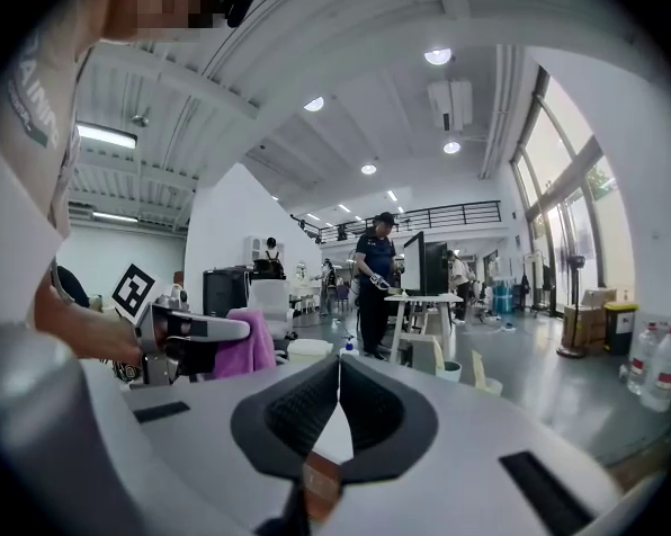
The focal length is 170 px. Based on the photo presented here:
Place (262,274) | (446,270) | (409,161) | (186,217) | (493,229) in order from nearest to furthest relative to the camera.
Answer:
1. (446,270)
2. (262,274)
3. (186,217)
4. (493,229)
5. (409,161)

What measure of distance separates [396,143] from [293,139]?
3666 millimetres

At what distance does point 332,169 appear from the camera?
6.988 metres

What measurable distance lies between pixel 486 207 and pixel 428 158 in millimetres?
2805

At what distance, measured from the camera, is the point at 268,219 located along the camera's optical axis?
4.176 meters

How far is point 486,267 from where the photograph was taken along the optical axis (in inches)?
195.91

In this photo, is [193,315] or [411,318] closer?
[193,315]

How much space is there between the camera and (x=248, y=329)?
212mm

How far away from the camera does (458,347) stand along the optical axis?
6.196ft

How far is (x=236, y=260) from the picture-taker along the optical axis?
3313 millimetres

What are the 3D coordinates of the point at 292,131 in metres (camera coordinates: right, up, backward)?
(-1.464, 4.576, -4.758)

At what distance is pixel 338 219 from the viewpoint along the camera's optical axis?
848.8 centimetres

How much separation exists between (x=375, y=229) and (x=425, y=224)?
5097 mm

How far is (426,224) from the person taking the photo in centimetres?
587.4

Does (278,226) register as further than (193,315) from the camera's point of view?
Yes

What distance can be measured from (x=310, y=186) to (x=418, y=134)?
5.522m

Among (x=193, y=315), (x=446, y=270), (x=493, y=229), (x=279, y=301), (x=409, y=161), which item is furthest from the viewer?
(x=409, y=161)

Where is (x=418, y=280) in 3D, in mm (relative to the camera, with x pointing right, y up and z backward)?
(595, -91, -1147)

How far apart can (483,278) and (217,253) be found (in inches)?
318.52

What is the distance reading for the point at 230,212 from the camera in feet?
10.601

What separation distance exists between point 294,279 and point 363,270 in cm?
332.3

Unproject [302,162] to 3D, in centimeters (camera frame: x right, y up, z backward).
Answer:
(-141.2, 444.3, -650.0)

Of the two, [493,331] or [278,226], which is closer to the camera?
[493,331]
